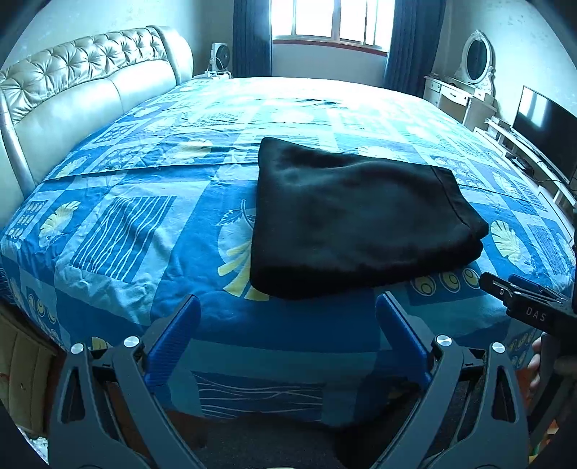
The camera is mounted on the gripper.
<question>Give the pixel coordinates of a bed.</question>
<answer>(151,231)</answer>
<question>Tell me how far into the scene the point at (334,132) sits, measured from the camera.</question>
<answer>Looks like 51.1 cm.</answer>
